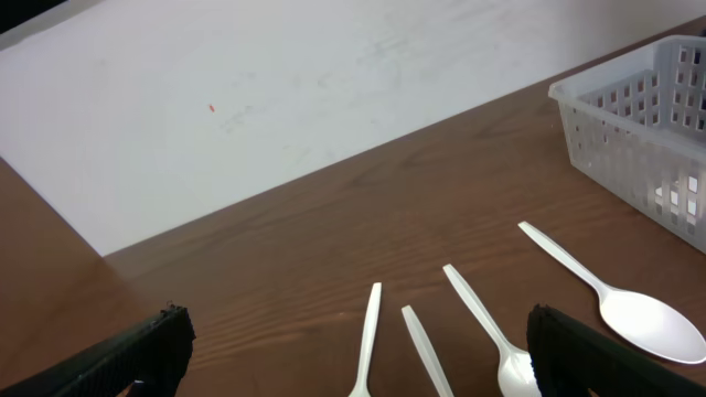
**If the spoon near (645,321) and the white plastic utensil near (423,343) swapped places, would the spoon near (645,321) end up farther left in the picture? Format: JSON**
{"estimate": "yes"}

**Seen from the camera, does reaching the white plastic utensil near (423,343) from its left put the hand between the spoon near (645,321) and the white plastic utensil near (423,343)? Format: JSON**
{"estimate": "no"}

